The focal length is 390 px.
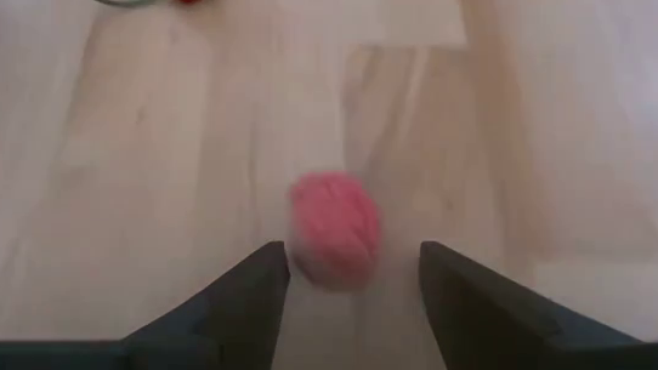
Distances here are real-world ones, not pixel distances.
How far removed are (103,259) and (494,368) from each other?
0.10 metres

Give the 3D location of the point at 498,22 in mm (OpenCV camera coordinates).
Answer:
(59, -57, 138)

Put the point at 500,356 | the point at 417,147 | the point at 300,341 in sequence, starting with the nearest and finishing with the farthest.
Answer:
1. the point at 500,356
2. the point at 300,341
3. the point at 417,147

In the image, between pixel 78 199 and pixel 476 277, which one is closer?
pixel 476 277

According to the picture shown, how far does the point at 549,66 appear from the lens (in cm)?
13.2

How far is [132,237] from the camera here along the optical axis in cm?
10.9

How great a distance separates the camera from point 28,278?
104 mm

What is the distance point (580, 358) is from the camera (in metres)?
0.05

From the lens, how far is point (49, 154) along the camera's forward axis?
11.8cm

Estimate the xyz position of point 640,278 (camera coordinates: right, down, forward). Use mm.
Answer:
(83, 25, 106)

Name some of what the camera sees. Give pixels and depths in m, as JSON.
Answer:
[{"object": "green stem", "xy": [126, 1], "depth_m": 0.141}]

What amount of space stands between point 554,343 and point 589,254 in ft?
0.21

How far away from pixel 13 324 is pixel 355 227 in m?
0.09

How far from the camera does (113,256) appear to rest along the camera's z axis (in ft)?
0.35

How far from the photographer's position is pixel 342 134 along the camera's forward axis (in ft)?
0.40

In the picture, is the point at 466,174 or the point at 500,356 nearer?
the point at 500,356

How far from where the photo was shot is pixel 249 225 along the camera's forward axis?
0.362 ft

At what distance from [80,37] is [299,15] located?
7.7 cm
